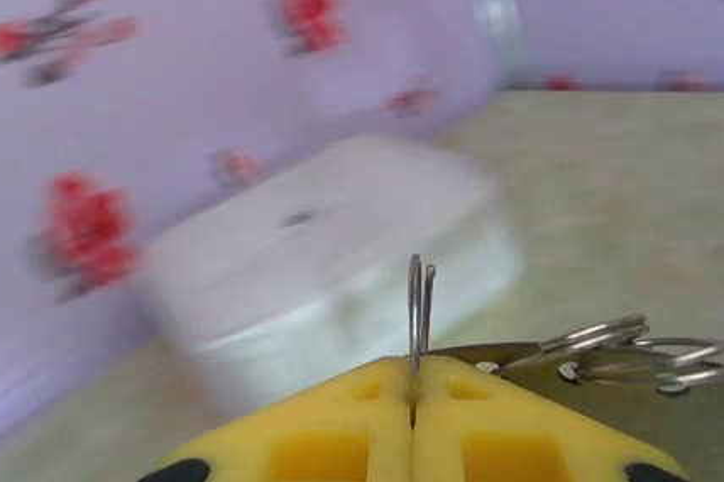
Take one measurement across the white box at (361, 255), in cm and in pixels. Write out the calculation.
Real span ≈ 25.0 cm
Opposite edges: (179, 349), (495, 187)
Span in the image = √((495 - 179)² + (349 - 187)²) = 355 px
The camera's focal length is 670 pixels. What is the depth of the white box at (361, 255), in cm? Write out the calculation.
Distance from the camera = focal length · real span / span in the image = 670 · 25.0 / 355 = 47.2 cm
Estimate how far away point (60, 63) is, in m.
0.588
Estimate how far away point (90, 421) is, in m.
0.533
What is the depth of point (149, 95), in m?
0.643
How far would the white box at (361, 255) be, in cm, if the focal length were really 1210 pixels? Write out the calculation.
Distance from the camera = focal length · real span / span in the image = 1210 · 25.0 / 355 = 85.2 cm
